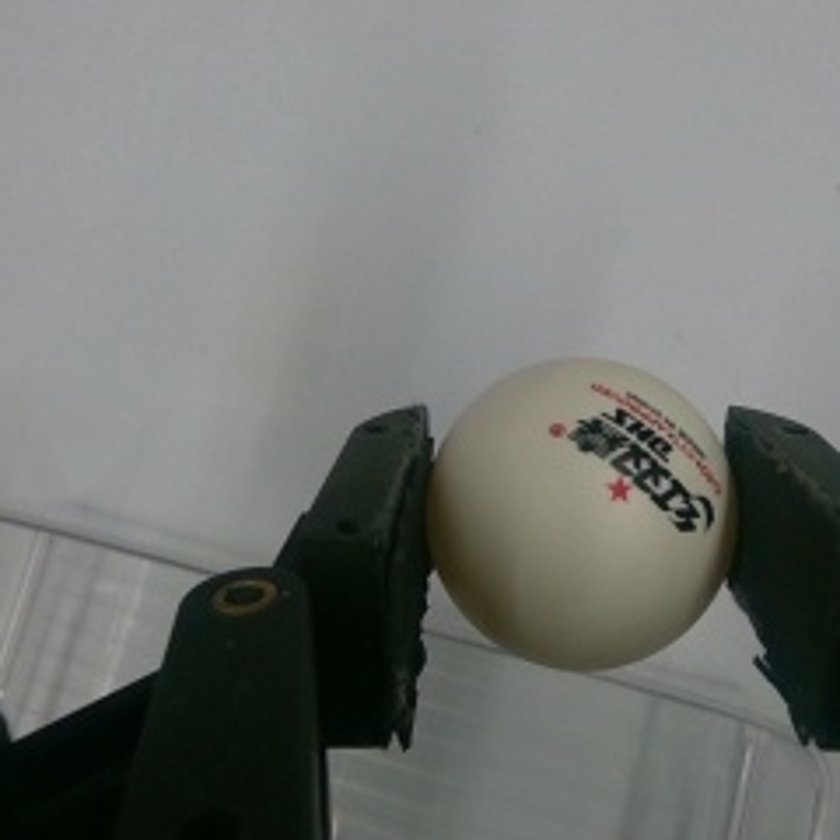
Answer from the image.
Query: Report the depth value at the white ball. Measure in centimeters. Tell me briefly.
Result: 7.3 centimetres.
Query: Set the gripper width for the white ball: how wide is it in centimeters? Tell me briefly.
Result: Somewhere near 3.2 centimetres.
